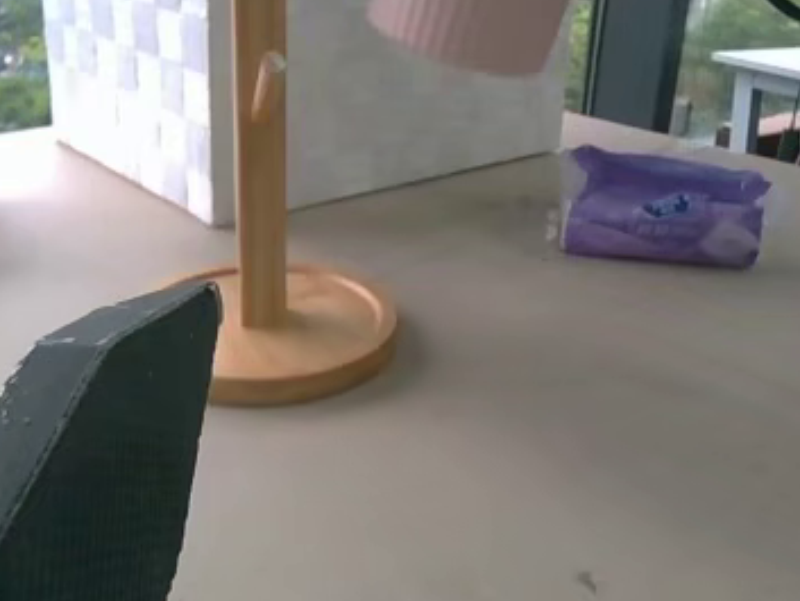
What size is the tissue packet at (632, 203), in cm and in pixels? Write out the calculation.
Real span ≈ 11.5 cm
Edges: (562, 198), (763, 214)
Span in pixels = √((763 − 562)² + (214 − 198)²) = 202 px
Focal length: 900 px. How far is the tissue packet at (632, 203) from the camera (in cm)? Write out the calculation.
Distance = focal length × real span / span in pixels = 900 × 11.5 / 202 = 51.2 cm
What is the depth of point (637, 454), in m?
0.339
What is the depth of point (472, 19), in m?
0.363
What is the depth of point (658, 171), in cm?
51.6
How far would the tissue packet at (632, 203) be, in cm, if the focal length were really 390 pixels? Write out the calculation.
Distance = focal length × real span / span in pixels = 390 × 11.5 / 202 = 22.2 cm
